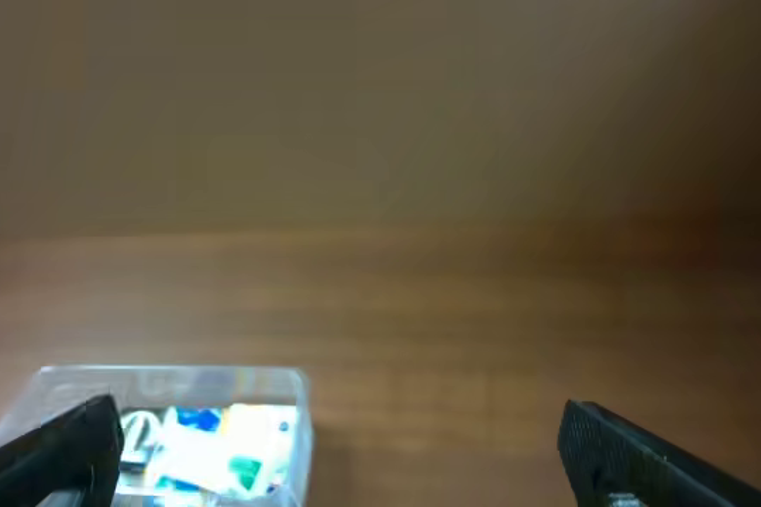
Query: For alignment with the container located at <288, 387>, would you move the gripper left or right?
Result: Left
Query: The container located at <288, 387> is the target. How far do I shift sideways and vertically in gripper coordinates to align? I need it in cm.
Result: Left by 6.9 centimeters, down by 25.8 centimeters
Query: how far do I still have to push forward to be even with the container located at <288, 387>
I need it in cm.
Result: 30.4 centimeters
